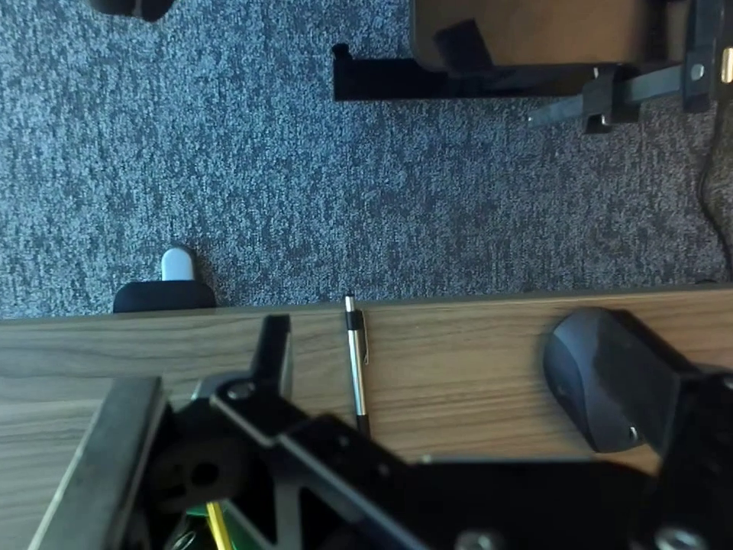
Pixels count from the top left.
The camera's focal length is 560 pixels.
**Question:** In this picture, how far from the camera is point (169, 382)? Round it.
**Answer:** 14 inches

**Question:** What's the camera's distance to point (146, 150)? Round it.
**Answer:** 40 inches

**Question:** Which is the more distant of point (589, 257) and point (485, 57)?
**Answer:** Point (589, 257)

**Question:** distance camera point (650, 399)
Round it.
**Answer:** 5 inches

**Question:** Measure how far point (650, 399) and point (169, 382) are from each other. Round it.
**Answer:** 12 inches

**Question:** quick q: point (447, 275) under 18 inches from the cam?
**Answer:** No

